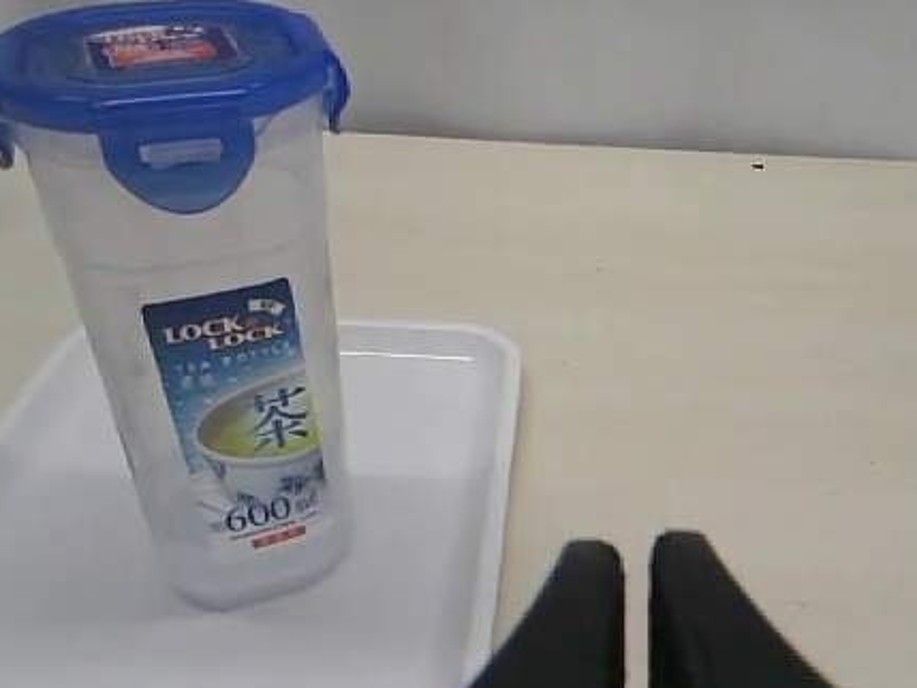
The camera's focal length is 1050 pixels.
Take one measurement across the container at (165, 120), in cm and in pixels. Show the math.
Actual size: about 18.4 cm
Edges: (119, 5), (347, 539)
Apparent size = sqrt((347 - 119)^2 + (539 - 5)^2) = 581 px
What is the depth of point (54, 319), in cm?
50.7
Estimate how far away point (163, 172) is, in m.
0.257
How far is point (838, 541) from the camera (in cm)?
40.3
